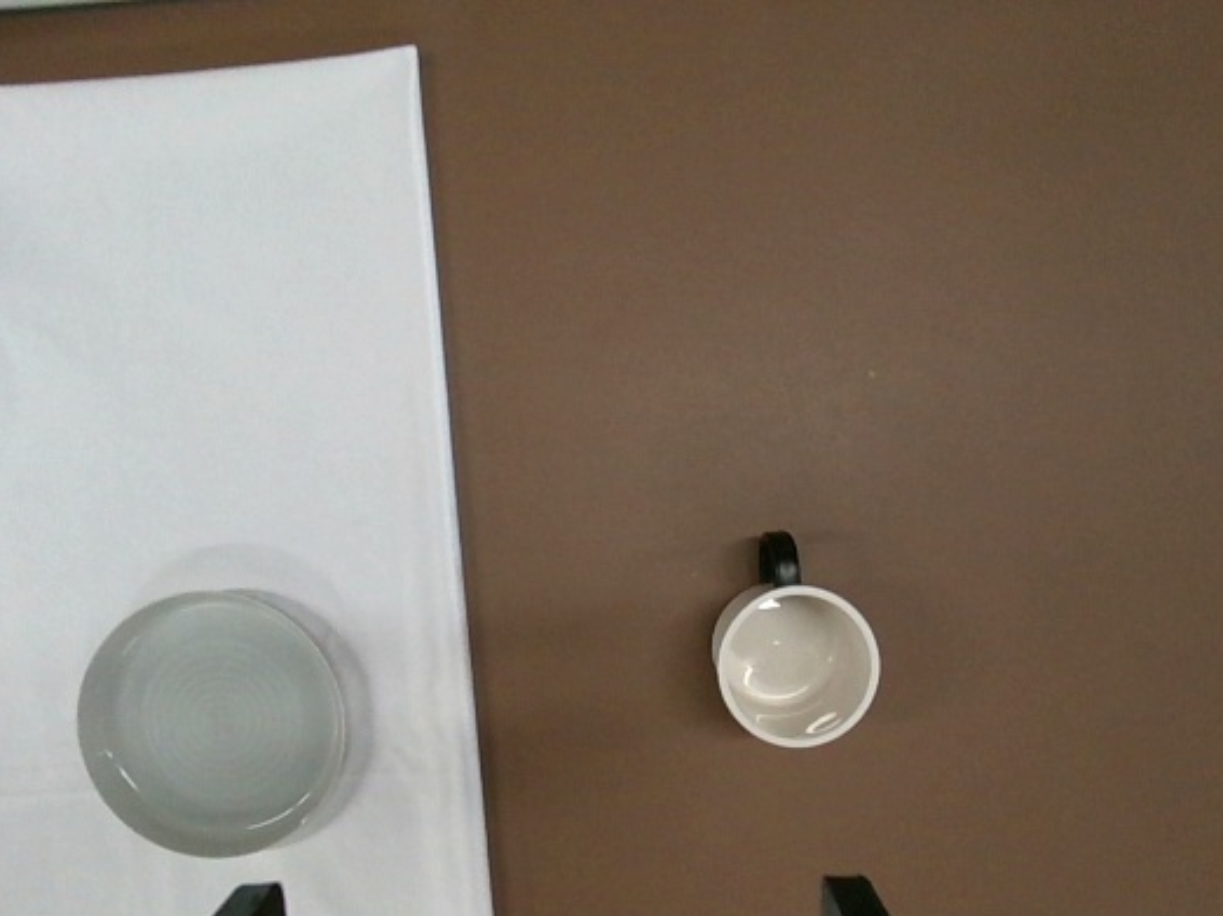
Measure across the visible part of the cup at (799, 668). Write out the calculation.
Physical span ≈ 11.0 cm
Endpoints: (737, 598), (852, 727)
Span in the image = √((852 - 737)² + (727 - 598)²) = 173 px
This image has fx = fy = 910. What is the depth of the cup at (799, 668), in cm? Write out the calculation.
Depth = focal length · physical span / span in the image = 910 · 11.0 / 173 = 57.9 cm
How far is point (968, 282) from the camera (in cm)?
59.5
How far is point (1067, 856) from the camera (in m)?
0.62
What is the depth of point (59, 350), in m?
0.62
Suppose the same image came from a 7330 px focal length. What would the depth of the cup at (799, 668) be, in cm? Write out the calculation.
Depth = focal length · physical span / span in the image = 7330 · 11.0 / 173 = 466.1 cm
